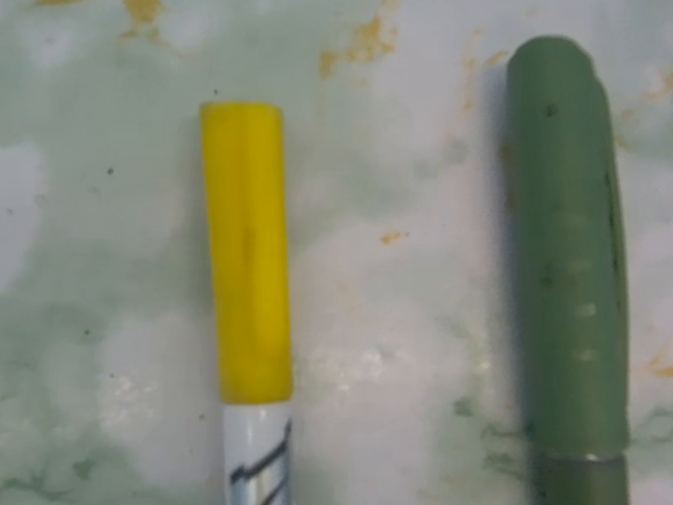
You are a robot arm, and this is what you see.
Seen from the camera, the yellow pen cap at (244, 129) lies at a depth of 8.7 cm.
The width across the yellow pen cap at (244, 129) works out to 1.1 cm.
